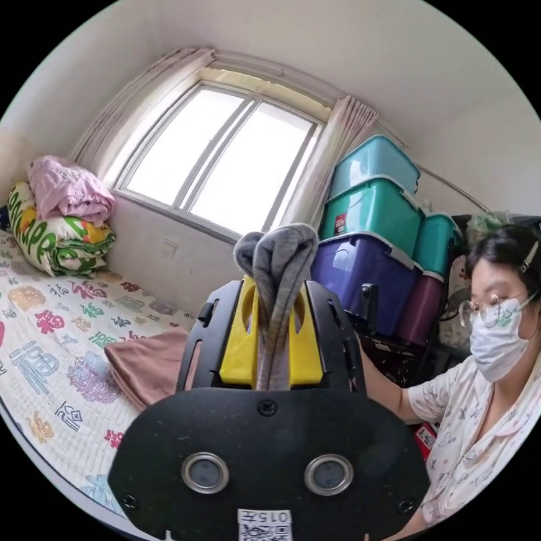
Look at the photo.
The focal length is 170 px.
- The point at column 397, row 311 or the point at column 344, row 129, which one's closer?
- The point at column 397, row 311
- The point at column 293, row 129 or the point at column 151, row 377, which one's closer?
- The point at column 151, row 377
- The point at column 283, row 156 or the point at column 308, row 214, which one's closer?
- The point at column 308, row 214
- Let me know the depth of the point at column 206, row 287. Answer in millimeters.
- Roughly 1181mm
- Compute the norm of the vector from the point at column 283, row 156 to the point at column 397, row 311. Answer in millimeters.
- Roughly 1593mm
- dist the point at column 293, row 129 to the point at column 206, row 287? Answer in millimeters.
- Roughly 1782mm
